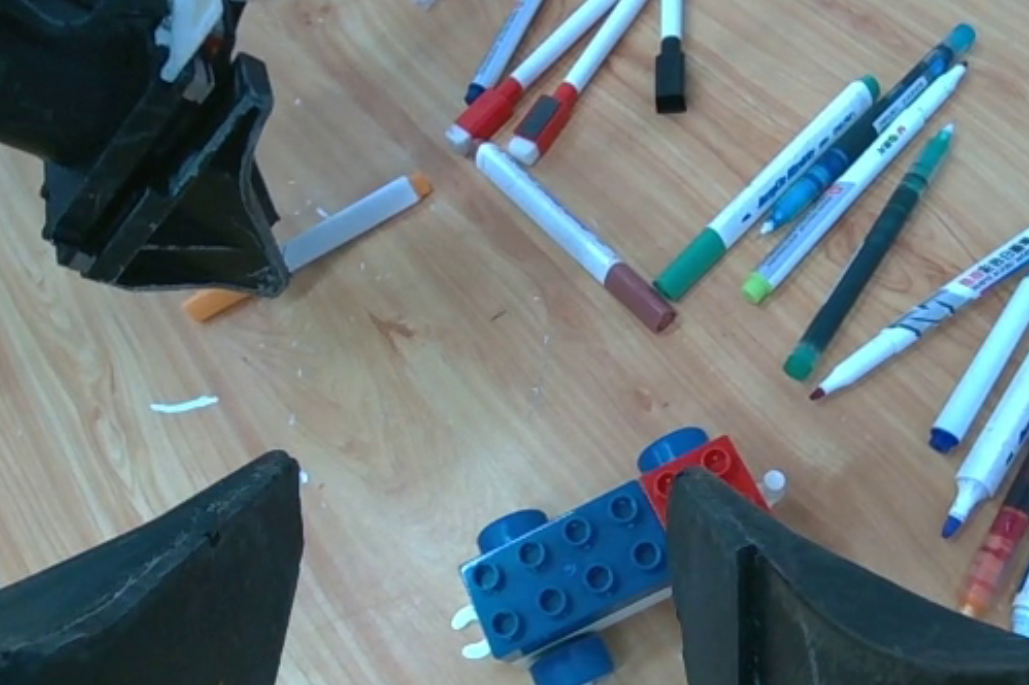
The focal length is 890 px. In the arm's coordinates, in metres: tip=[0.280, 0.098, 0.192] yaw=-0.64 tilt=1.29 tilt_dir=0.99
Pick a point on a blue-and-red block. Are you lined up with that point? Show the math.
Blue-and-red block: at (590, 556)
Going straight down, the gripper lands at: (588, 602)
Offset right in the image ≈ 0.001 m
Offset up in the image ≈ 0.013 m
Image right, in the arm's axes = (cos(yaw), sin(yaw)) = (cos(-0.64), sin(-0.64)) = (0.802, -0.597)
Image up, in the arm's axes = (-sin(yaw), cos(yaw)) = (0.597, 0.802)
Move = offset right · image right + offset up · image up = 0.001 · (0.802, -0.597) + 0.013 · (0.597, 0.802) = (0.009, 0.010) m
Goal = tip + move = (0.280, 0.098) + (0.009, 0.010) = (0.289, 0.108) m
Length of the move = √(0.009² + 0.010²) = 0.013 m
Lined up (within 0.02 m)? 0.013 < 0.02, so yes
